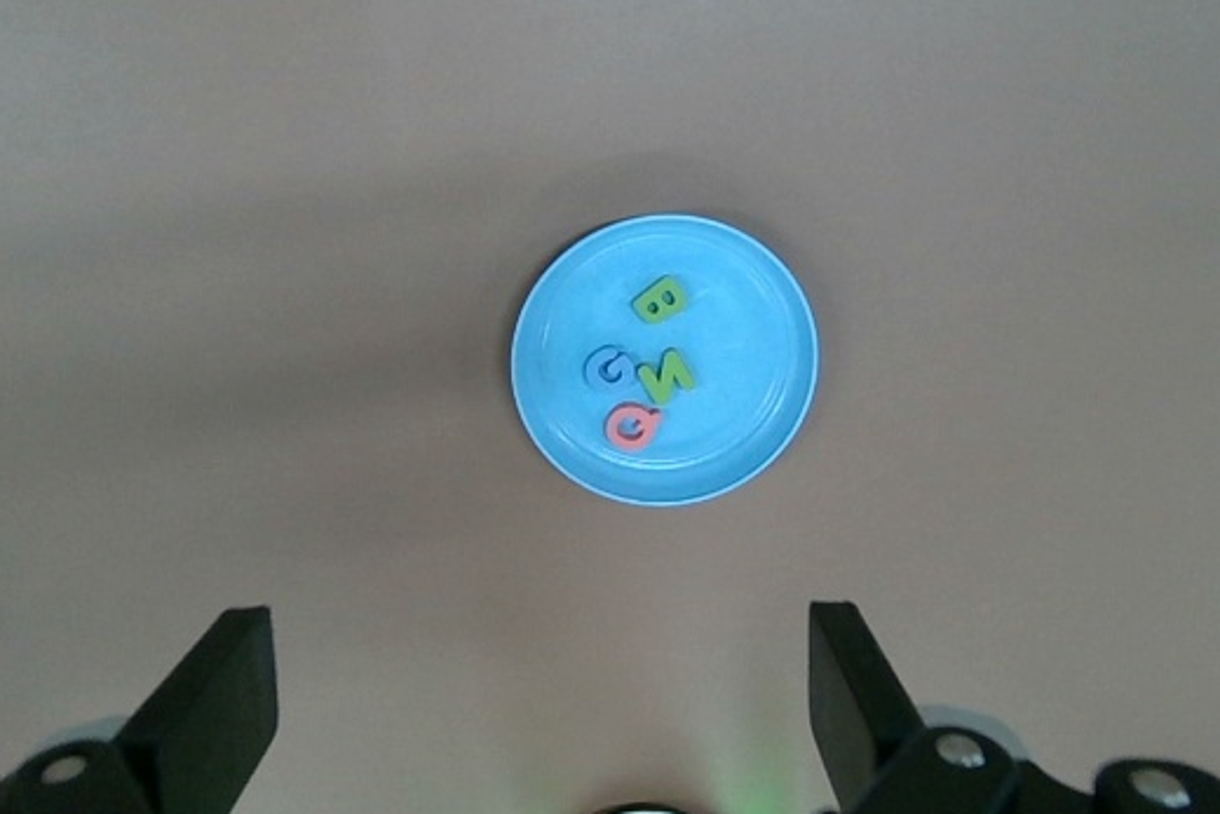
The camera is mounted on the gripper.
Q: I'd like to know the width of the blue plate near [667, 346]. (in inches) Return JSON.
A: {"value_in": 7.7}
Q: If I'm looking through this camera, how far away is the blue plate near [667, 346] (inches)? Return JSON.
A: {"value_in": 23.5}
